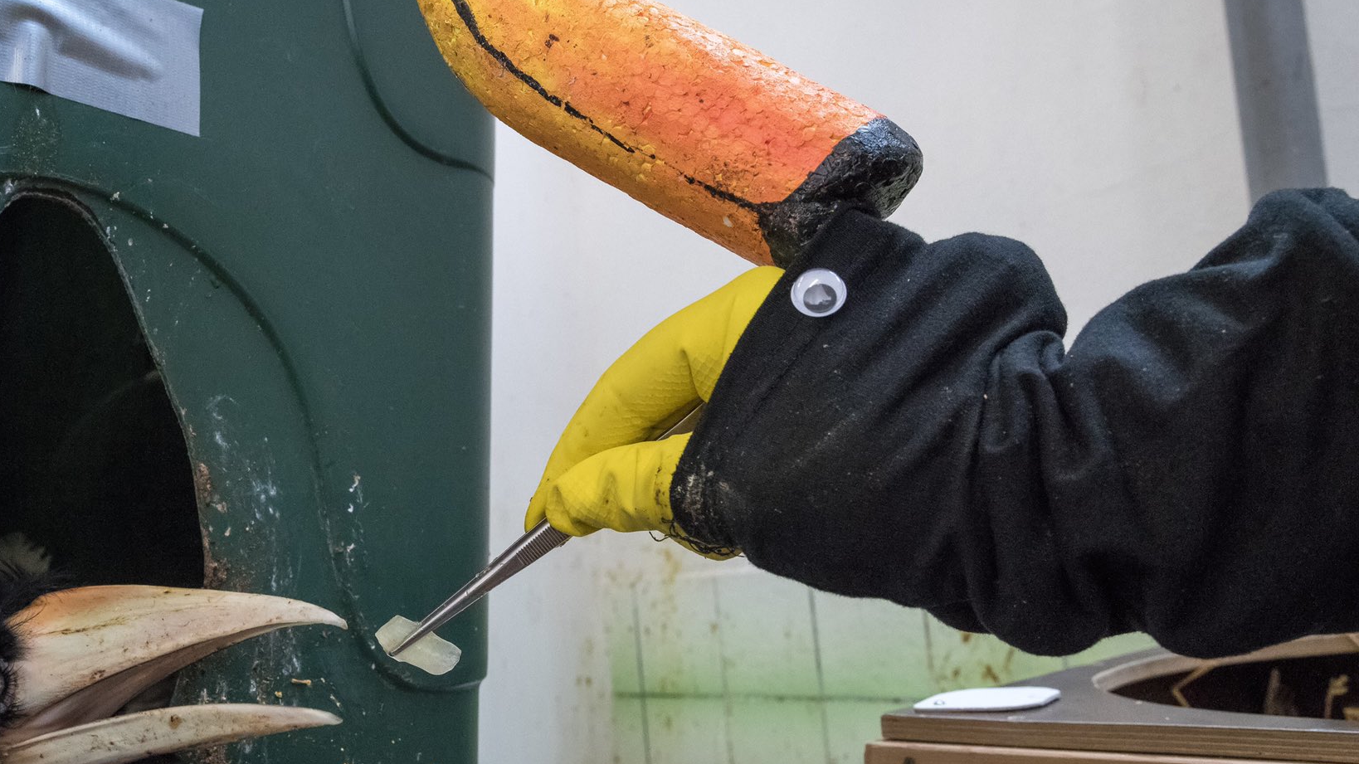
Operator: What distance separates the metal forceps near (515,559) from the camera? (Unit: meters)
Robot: 0.521 meters.
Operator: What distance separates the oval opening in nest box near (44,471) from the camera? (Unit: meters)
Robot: 0.649 meters.
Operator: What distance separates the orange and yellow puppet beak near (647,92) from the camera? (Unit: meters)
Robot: 0.441 meters.
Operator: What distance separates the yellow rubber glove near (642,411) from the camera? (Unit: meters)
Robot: 0.486 meters.
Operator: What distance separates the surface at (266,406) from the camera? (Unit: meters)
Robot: 0.556 meters.
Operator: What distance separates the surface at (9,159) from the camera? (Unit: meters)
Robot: 0.497 meters.
